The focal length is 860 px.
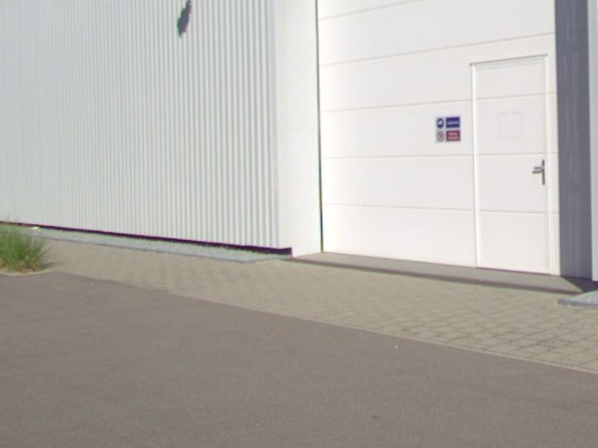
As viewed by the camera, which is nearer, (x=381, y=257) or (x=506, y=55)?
(x=506, y=55)

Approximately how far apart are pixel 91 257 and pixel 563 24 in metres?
8.06

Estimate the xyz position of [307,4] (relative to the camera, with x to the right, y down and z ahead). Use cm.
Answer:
(12, -286, 1161)

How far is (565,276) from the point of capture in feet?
27.8

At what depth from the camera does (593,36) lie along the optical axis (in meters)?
7.23

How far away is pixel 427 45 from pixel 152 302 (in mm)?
4073

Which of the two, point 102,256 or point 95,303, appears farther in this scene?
point 102,256

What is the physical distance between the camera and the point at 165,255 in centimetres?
1291

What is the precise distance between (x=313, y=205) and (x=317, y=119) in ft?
3.69

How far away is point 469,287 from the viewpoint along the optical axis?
894 cm

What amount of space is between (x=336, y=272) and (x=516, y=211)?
2.48 m

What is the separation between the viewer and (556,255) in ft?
28.1

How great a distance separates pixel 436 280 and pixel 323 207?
2.83 metres

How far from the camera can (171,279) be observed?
10.6 meters

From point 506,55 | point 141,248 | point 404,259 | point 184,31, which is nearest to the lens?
point 506,55

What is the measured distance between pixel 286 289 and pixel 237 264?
7.75 feet

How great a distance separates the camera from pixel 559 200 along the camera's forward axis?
846cm

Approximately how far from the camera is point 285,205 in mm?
11525

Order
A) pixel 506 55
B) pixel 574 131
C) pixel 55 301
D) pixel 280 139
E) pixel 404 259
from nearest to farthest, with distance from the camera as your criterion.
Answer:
pixel 574 131
pixel 506 55
pixel 55 301
pixel 404 259
pixel 280 139

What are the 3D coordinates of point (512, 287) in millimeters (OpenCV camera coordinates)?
(2156, 642, 8568)

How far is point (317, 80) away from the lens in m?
11.6

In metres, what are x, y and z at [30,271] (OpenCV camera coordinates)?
(-3.26, 0.54, 11.93)

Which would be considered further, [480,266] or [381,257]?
[381,257]
